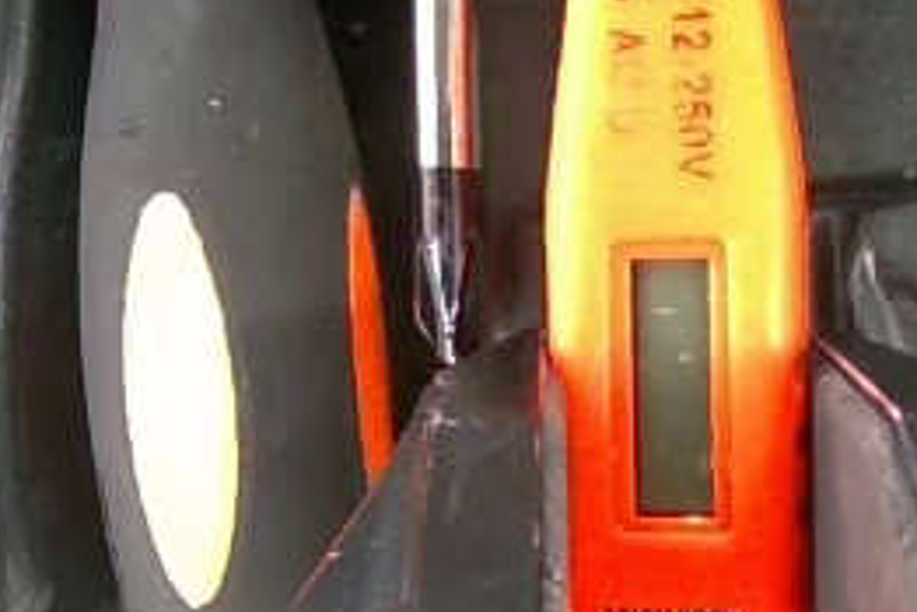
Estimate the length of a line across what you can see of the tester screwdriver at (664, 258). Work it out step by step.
Actual size ≈ 1.7 cm
Endpoints: (547, 260), (806, 257)
Size in the image = √((806 − 547)² + (260 − 257)²) = 259 px
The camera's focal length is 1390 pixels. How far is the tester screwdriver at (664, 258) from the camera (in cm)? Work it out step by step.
Distance from the camera = focal length × actual size ÷ size in the image = 1390 × 1.7 ÷ 259 = 9.1 cm
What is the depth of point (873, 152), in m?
0.108
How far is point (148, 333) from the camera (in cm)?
10.4
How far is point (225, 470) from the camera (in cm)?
10.4
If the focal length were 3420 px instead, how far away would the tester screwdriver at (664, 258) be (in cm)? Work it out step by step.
Distance from the camera = focal length × actual size ÷ size in the image = 3420 × 1.7 ÷ 259 = 22.4 cm
